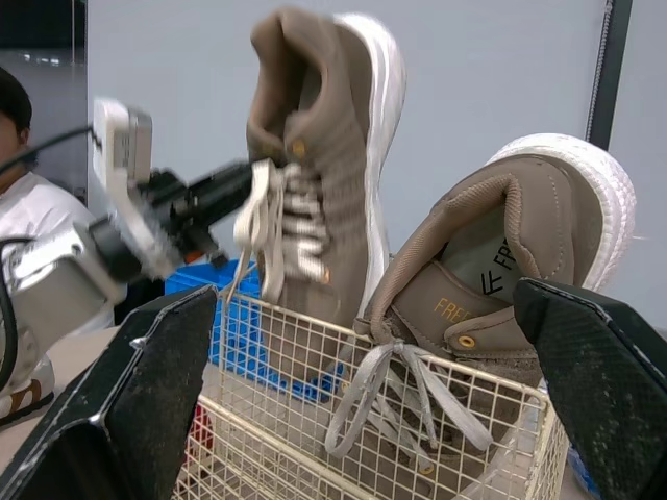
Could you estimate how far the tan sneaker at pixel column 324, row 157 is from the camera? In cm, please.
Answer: About 23.7 centimetres
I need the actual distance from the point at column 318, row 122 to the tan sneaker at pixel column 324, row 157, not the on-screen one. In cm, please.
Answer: About 2.1 centimetres
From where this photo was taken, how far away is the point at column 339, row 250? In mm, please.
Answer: About 252 millimetres
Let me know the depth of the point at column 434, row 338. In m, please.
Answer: About 0.212 metres
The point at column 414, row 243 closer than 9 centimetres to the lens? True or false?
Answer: False
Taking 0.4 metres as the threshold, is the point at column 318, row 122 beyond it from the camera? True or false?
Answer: False
